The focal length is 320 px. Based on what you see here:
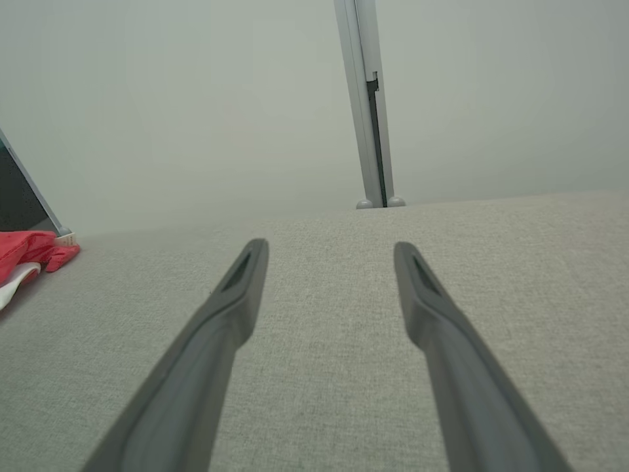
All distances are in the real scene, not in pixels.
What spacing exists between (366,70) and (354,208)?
0.935 feet

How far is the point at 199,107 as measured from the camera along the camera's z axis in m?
0.706

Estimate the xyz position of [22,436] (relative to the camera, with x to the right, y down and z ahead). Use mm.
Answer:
(-207, 143, 228)

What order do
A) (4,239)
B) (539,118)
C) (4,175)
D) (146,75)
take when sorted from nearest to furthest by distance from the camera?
(4,239) < (539,118) < (146,75) < (4,175)

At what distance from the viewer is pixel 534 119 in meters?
0.540

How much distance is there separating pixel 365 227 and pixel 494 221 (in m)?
0.139

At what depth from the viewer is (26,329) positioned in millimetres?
343

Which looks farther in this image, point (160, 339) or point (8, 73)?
point (8, 73)

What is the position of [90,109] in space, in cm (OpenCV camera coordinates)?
(-53.6, -30.3, 78.4)

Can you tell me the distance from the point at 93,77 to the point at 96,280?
22.94 inches

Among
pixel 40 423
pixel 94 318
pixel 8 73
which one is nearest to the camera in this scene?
pixel 40 423

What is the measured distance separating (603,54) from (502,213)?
38.8 cm

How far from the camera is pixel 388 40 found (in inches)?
21.36

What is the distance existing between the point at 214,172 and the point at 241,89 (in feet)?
0.701

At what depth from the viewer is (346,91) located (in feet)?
1.994

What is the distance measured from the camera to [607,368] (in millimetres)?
169

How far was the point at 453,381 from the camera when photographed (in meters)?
0.062

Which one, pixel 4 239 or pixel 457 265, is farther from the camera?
pixel 4 239

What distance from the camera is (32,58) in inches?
29.58

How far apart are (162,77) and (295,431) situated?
2.454ft

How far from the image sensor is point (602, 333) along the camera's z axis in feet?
0.616

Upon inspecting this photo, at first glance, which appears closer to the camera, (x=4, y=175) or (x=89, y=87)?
(x=89, y=87)

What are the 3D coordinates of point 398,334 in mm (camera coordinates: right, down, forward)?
(60, 70, 225)
